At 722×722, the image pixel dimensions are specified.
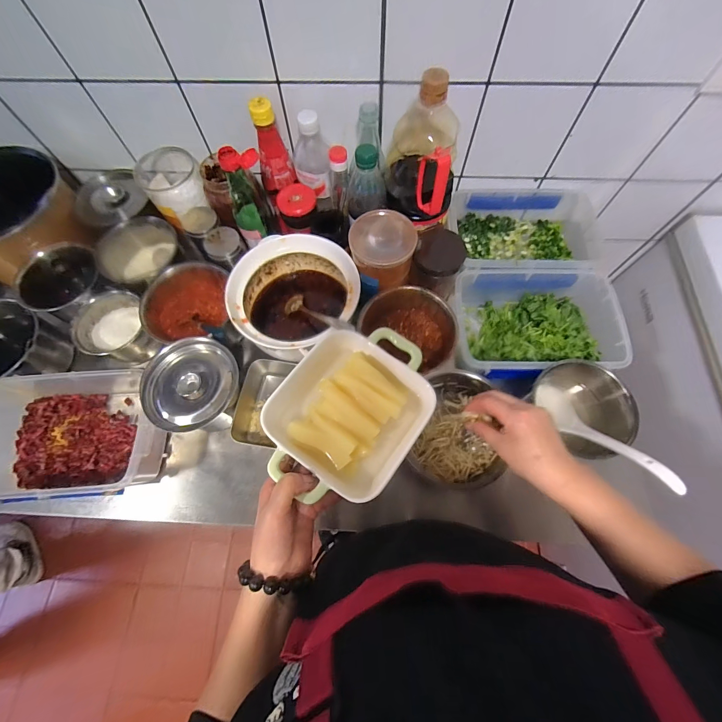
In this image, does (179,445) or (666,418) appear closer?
(179,445)

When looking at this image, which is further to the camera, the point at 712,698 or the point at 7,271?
the point at 7,271

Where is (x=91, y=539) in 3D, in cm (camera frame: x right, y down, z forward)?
(-90.0, 59.7, 110.2)

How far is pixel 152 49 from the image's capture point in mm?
418

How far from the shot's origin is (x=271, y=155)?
507 mm

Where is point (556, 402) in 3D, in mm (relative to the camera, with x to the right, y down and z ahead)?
(303, 65, 513)

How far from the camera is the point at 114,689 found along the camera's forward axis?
3.141 feet

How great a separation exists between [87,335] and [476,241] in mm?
696

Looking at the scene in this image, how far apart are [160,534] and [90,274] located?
992 millimetres

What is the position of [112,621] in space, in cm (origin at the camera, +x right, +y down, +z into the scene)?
(-75.8, 79.3, 100.7)

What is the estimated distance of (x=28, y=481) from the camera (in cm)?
48.8

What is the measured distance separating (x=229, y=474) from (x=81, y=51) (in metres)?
0.599

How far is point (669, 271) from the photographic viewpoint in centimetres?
64.5

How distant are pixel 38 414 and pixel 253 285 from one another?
38.4 cm

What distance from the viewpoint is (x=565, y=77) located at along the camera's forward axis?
0.446 meters

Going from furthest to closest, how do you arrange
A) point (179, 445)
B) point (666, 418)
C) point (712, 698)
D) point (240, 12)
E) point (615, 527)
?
point (666, 418), point (179, 445), point (240, 12), point (615, 527), point (712, 698)

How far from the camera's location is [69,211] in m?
0.551

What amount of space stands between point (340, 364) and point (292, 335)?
0.629 feet

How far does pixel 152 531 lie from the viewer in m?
1.127

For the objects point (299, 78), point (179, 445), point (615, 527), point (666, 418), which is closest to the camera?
point (615, 527)

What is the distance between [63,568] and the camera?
1.059 meters

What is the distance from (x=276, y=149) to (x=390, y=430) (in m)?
0.454

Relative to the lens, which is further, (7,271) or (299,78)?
(7,271)
